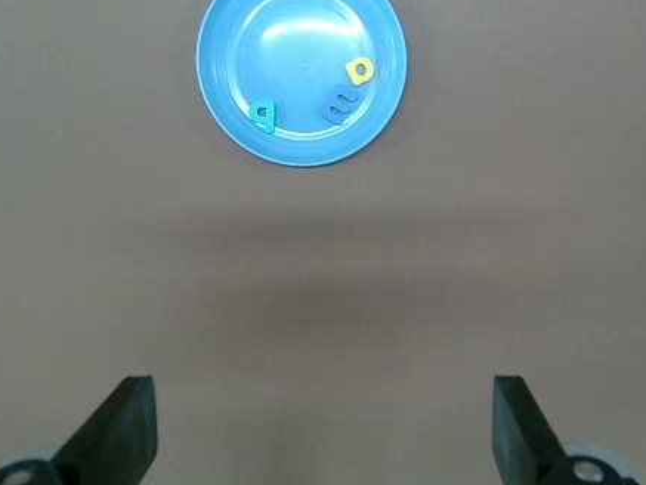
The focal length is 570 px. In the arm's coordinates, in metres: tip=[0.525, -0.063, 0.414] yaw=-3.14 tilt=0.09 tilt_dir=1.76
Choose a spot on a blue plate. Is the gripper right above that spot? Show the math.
Blue plate: pixel (300, 43)
Going straight down, the gripper lands at: (344, 159)
Offset right in the picture ≈ -0.040 m
Offset up in the picture ≈ 0.115 m
Picture right, in the arm's axes = (cos(yaw), sin(yaw)) = (cos(-3.14), sin(-3.14)) = (-1.000, -0.002)
Picture up, in the arm's axes = (-sin(yaw), cos(yaw)) = (0.002, -1.000)
Move = offset right × picture right + offset up × picture up = -0.040 × (-1.000, -0.002) + 0.115 × (0.002, -1.000) = (0.040, -0.115) m
Goal = tip + move = (0.525, -0.063) + (0.040, -0.115) = (0.565, -0.178) m
Length of the move = √(0.040² + (-0.115)²) = 0.122 m
Lined up (within 0.02 m)? 0.122 ≥ 0.02, so no
